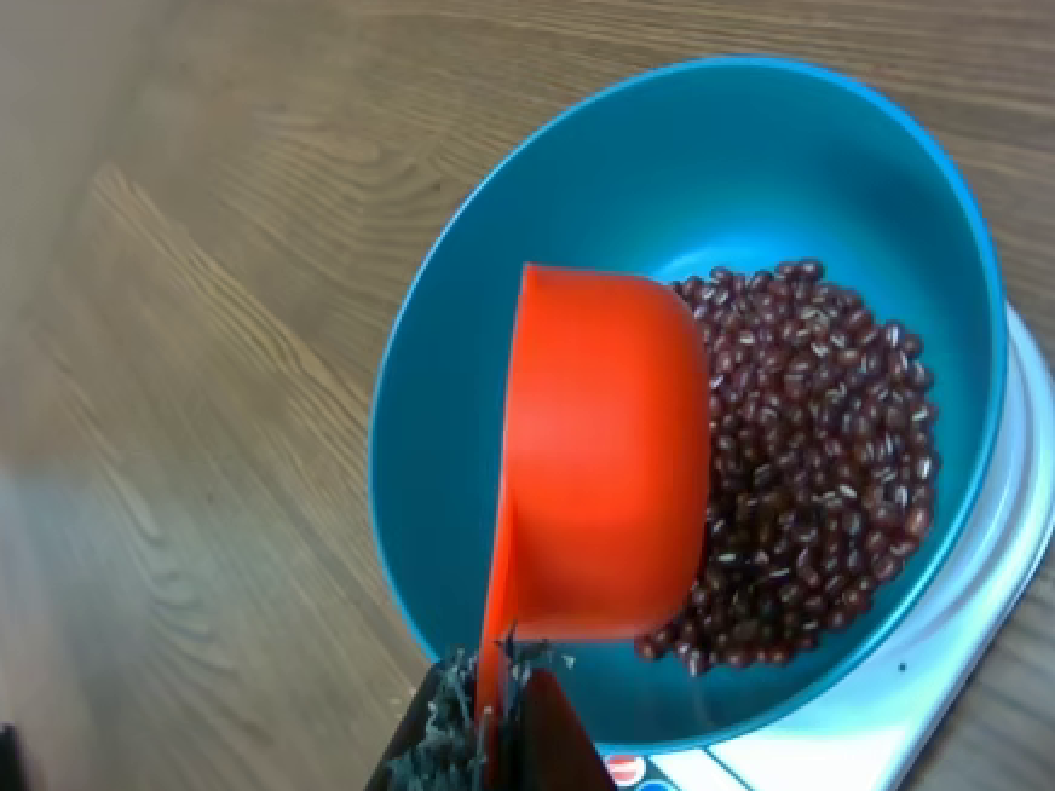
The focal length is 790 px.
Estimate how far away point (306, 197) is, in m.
0.511
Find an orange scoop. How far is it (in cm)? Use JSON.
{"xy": [606, 477], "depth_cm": 10.7}
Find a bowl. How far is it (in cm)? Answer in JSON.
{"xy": [741, 163], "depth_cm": 21.5}
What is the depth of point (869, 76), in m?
0.281
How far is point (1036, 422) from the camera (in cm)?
19.7
